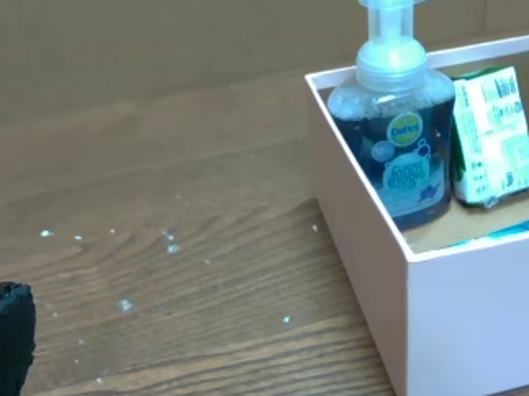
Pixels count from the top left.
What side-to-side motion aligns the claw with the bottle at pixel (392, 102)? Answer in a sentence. I need to move sideways to line up with the bottle at pixel (392, 102), and the move is 6.4 centimetres right.
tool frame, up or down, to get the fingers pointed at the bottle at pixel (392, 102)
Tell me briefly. Go down.
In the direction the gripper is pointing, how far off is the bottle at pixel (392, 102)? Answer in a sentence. Counting only the direction the gripper points, the bottle at pixel (392, 102) is ahead of the jaw tips by 21.9 centimetres.
